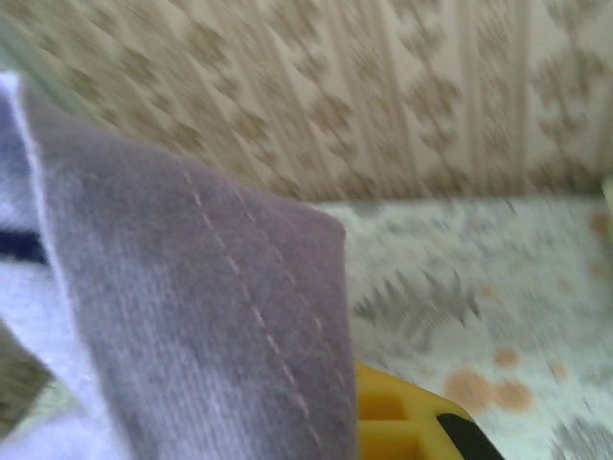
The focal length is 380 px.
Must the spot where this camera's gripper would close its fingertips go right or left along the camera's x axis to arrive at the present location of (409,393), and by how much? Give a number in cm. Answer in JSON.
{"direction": "right", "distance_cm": 1.8}

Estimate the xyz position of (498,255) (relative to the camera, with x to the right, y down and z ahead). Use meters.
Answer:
(0.237, 0.032, 0.465)

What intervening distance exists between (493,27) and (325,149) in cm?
27.5

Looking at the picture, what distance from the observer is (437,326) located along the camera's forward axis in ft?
1.427

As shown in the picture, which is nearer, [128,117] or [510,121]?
[510,121]

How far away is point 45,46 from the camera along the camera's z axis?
60.1cm

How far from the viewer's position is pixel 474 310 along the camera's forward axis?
43.0cm

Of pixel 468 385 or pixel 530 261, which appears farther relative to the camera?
pixel 530 261

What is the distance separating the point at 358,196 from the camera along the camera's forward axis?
639 mm

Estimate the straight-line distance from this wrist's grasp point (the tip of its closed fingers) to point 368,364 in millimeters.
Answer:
369

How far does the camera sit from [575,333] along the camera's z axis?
376 millimetres

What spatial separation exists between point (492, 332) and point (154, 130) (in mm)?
627

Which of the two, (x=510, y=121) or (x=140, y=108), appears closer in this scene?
(x=510, y=121)

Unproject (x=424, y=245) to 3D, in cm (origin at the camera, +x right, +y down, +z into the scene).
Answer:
(15.9, 2.2, 51.6)

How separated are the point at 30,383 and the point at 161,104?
0.542 meters

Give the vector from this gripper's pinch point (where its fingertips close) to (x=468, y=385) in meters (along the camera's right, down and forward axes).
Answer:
(0.163, 0.124, 0.288)

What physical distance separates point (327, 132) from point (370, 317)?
0.274m

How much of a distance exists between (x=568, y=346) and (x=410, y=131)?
1.024 feet

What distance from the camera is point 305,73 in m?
0.493

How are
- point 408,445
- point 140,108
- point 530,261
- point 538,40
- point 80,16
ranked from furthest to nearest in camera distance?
point 140,108 → point 80,16 → point 530,261 → point 538,40 → point 408,445

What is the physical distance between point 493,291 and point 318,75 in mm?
347

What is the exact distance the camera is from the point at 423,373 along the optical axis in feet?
1.329

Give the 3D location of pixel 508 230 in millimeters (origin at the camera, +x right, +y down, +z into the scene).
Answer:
(259, 1, 484)

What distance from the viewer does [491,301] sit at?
430 mm

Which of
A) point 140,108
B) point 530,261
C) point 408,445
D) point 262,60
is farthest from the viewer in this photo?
point 140,108

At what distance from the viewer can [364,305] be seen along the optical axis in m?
0.489

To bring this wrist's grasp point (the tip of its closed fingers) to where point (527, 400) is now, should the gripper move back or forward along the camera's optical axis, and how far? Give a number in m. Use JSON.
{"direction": "forward", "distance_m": 0.261}
